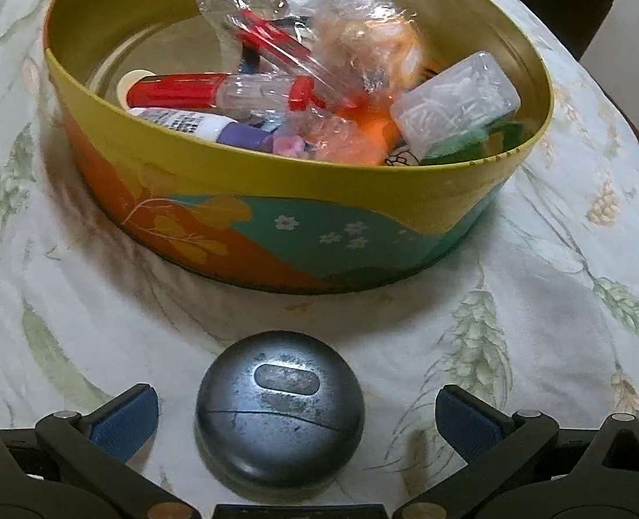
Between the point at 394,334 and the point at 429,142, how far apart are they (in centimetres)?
9.2

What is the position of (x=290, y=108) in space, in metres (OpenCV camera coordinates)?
(-0.012, -0.066, 0.182)

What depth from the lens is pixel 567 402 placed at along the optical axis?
19.4 cm

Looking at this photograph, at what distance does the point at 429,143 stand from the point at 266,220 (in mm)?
91

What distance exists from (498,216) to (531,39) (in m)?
0.322

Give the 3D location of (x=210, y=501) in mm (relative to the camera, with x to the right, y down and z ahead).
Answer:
(-41, 92, 143)

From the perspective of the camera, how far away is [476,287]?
0.724ft

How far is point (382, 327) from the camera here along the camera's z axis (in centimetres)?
20.0

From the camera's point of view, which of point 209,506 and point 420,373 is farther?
point 420,373

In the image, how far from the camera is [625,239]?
27.6cm

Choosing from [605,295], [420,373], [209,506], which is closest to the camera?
[209,506]

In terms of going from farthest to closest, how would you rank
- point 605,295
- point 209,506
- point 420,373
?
point 605,295 → point 420,373 → point 209,506

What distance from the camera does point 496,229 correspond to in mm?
247

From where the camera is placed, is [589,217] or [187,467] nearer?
[187,467]

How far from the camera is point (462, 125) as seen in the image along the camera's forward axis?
0.618ft

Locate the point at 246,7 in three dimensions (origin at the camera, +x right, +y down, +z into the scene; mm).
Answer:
(-46, -167, 248)

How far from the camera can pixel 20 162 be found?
0.194 m

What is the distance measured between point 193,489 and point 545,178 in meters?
0.297

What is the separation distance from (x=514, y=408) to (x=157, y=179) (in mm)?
190

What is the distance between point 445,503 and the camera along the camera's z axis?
61 mm

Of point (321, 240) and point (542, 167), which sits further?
point (542, 167)

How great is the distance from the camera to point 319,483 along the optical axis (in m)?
0.145

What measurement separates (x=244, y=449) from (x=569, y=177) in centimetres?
30.1
